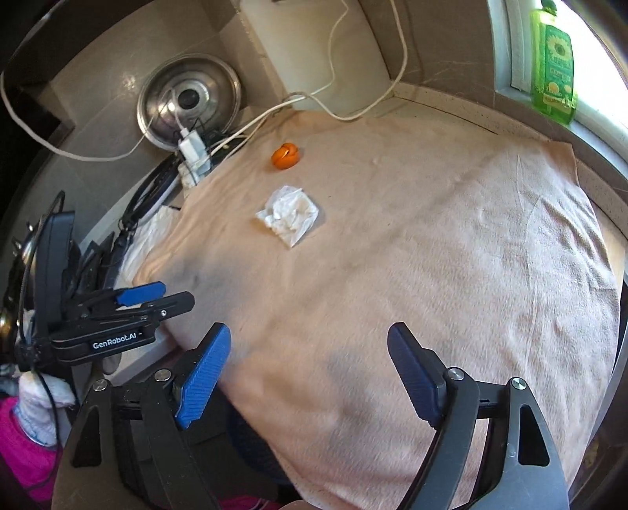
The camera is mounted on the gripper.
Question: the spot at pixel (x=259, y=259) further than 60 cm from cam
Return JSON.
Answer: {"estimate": false}

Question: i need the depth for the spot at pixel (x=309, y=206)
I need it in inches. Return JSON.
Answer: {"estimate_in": 10.8}

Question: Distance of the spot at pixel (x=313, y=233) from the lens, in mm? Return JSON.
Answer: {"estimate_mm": 269}

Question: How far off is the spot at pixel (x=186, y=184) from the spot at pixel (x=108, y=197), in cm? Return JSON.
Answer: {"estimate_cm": 40.9}

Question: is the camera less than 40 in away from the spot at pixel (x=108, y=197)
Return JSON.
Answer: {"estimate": true}

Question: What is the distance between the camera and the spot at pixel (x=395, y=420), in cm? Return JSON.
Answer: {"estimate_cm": 13.1}

